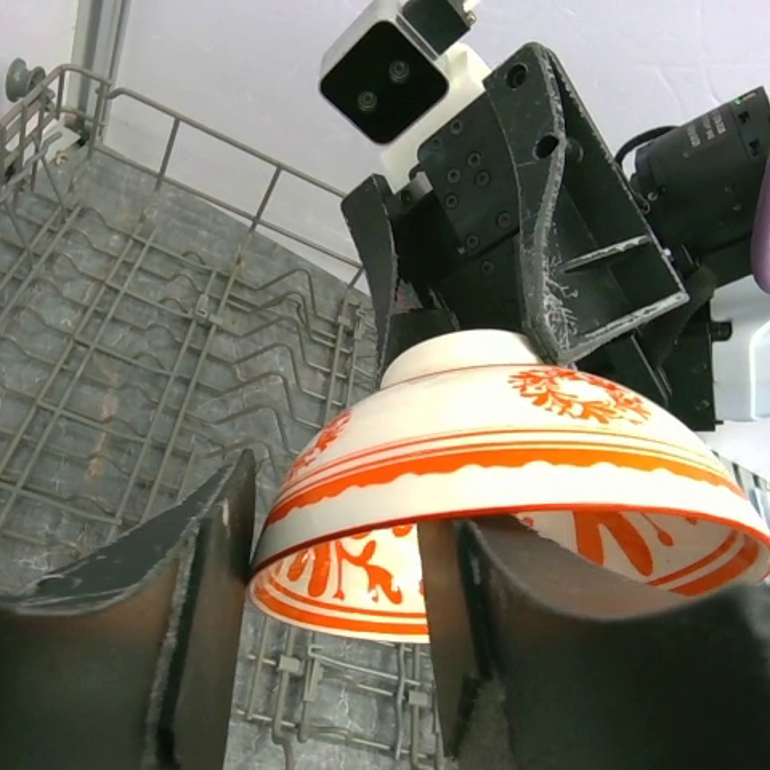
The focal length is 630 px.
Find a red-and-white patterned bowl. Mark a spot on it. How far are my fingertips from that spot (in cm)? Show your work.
Where the fingertips would meet: pixel (335, 466), depth ≈ 14.9 cm
Red-and-white patterned bowl: pixel (474, 429), depth ≈ 11.0 cm
Ahead = object depth - fingertip depth = 11.0 - 14.9 = -3.9 cm
Right of the fingertips ≈ 2.4 cm
Down from the fingertips ≈ -1.1 cm
Total distance = sqrt(ahead^2 + right^2 + down^2) = sqrt((-3.9)^2 + 2.4^2 + (-1.1)^2) = 4.7 cm
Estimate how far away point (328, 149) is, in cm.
56.3
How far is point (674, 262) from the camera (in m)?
0.272
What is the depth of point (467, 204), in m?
0.243
